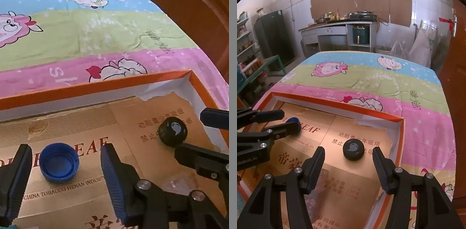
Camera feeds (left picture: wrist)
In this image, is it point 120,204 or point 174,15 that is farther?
point 174,15

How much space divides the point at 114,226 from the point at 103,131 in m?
0.084

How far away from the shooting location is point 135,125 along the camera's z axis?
0.187 m

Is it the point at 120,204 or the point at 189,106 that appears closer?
the point at 120,204

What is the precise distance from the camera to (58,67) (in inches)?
8.12

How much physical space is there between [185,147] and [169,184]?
46mm

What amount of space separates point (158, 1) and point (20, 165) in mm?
823

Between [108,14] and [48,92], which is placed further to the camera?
[108,14]

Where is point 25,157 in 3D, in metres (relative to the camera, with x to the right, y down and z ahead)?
(-0.049, 0.025, 0.096)

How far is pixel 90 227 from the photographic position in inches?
4.90

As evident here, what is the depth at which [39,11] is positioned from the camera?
0.267 meters

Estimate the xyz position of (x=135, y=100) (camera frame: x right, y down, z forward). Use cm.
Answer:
(2.3, -1.5, 20.5)

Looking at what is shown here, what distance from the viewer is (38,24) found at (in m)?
0.244

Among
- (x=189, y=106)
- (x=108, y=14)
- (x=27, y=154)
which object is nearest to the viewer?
(x=27, y=154)

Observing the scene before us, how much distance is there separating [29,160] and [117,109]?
10.9 centimetres

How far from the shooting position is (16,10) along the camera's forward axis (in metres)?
0.257

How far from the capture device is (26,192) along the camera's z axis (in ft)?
0.407

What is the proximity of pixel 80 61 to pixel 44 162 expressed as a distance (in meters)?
0.136

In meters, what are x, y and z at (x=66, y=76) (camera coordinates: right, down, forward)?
(-0.052, -0.041, 0.201)

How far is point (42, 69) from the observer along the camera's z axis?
197 mm

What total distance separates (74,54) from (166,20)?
0.851 ft

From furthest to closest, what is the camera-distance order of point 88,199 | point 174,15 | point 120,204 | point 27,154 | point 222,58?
point 174,15 > point 222,58 > point 88,199 > point 27,154 > point 120,204

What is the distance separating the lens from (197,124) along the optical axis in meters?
0.210
